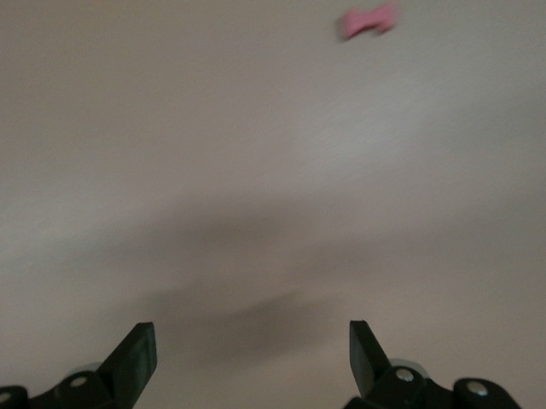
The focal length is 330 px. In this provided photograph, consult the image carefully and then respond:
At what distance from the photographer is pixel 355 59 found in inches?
8.96

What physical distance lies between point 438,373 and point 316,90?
22.5 cm

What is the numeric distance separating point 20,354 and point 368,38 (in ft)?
1.149

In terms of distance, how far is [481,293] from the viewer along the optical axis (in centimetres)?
23.6

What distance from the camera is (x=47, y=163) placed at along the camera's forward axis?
24.1 cm

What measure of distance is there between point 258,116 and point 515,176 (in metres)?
0.186

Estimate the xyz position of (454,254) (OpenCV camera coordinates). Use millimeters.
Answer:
(129, 35, 235)

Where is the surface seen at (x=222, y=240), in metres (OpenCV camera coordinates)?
(-0.038, 0.025, 0.241)

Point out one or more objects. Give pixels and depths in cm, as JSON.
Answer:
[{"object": "red letter", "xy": [368, 20], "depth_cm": 22.5}]

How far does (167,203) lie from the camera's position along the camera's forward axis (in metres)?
0.240

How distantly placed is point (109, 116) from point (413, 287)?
0.828ft

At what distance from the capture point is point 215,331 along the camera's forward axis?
246 mm

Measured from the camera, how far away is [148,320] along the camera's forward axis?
0.812 feet

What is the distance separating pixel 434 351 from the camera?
0.791ft

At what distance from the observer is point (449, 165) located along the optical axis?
231 millimetres
